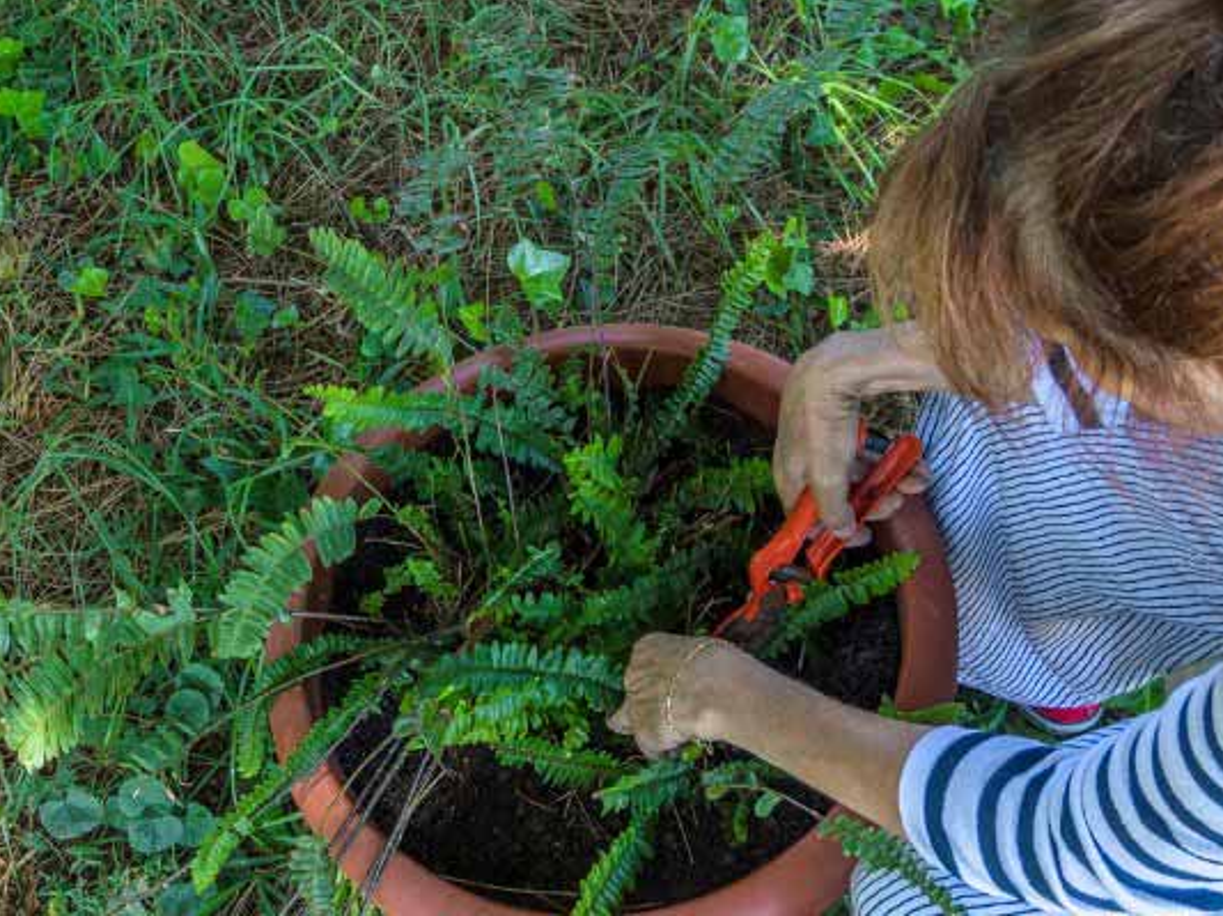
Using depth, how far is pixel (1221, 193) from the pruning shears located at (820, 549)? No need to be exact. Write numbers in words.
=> fifty centimetres
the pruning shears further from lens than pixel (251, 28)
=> no
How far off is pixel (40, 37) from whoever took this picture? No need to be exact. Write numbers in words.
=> one hundred sixty-seven centimetres
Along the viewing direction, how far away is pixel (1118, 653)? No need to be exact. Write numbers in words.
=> one hundred thirty-eight centimetres
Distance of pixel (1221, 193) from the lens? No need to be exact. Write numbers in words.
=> eighty-seven centimetres
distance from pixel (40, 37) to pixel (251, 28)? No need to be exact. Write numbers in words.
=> seventeen centimetres
